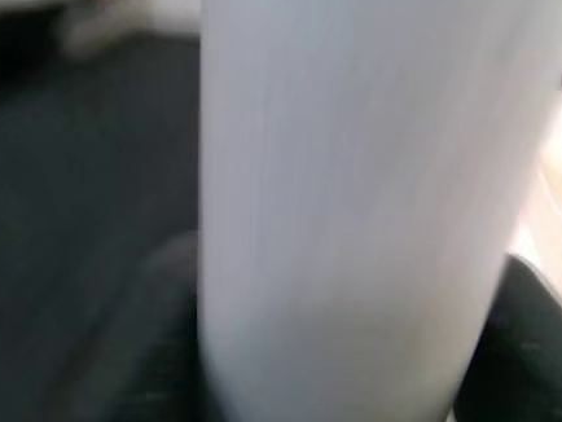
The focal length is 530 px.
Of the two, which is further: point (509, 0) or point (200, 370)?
point (200, 370)

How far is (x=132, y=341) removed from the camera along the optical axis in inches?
2.42

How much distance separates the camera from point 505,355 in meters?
0.063

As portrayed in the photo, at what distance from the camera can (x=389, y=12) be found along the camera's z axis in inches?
1.87

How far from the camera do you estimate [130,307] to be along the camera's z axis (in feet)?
0.215

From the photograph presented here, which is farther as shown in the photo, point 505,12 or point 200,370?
point 200,370

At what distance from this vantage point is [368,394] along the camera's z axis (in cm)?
6.0

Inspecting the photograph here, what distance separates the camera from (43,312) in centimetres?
25.8

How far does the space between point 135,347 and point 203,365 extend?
0.033 feet

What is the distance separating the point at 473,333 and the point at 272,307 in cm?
2.5

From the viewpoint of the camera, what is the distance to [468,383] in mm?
69

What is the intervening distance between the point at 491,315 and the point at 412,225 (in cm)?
2.1

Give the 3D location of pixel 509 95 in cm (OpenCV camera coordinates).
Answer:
(2.3, -1.2, 5.2)

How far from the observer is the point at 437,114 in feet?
0.169

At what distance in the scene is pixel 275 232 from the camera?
0.054m

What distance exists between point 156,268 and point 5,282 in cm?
24.2

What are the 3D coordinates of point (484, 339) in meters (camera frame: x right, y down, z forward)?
(0.025, 0.016, 0.066)

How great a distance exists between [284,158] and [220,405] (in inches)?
1.34

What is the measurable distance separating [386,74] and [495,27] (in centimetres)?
1.1

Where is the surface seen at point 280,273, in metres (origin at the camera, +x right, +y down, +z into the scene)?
(0.000, 0.007, 0.056)
